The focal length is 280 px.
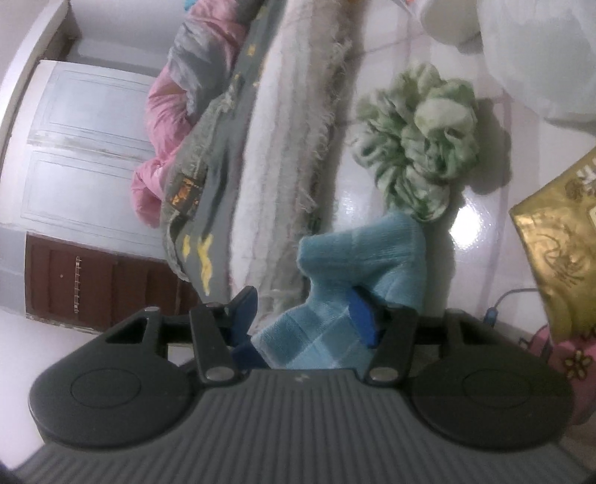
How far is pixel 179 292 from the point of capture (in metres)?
2.708

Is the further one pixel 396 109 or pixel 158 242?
pixel 158 242

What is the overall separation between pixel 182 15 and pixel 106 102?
1191 millimetres

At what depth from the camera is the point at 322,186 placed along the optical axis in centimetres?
23.1

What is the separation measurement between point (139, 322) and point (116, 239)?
2.874 meters

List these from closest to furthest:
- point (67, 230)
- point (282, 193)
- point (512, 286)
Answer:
point (512, 286)
point (282, 193)
point (67, 230)

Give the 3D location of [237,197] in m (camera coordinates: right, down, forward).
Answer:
(-0.060, -0.028, 0.248)

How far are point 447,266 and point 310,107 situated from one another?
0.169 m

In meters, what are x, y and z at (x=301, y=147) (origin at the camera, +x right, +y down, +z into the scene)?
(-0.001, -0.067, 0.224)

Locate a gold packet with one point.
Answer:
(555, 238)

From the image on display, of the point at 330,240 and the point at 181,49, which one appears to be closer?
the point at 330,240

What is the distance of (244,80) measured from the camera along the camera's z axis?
0.434 m

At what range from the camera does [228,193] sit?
0.899 feet

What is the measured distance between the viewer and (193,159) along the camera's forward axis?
596 millimetres

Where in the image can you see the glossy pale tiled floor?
(373, 193)

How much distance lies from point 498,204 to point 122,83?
10.706 ft

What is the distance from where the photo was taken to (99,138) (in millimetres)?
2146

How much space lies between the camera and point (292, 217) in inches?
8.69

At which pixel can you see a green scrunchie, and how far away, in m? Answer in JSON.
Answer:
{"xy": [421, 141], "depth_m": 0.126}

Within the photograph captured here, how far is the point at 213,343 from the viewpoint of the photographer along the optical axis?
6.9 centimetres
